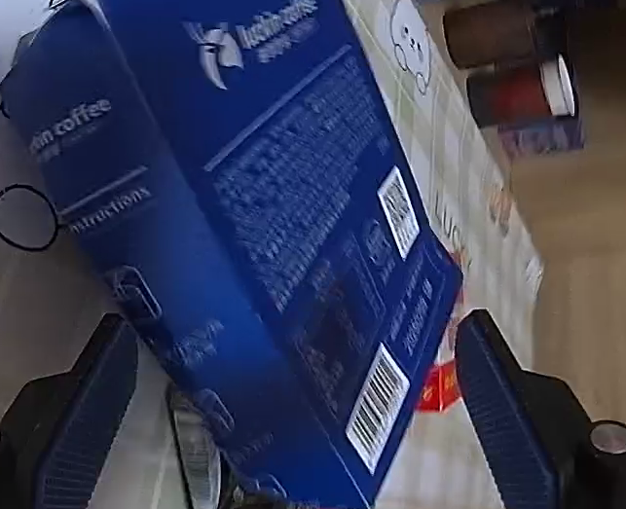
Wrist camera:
Input: Give the depth of point (177, 379) relative to the camera. Measure in m.
Output: 0.129 metres
Input: Give me the range from the camera to point (36, 300). Measure in m.
Output: 0.133 metres
Input: In the actual world, point (36, 300) is how far from point (445, 96)? Measure in m.
Output: 0.385 metres
Input: Let me check the distance from point (177, 379) to point (512, 16). Measure in m.
Output: 0.558 metres
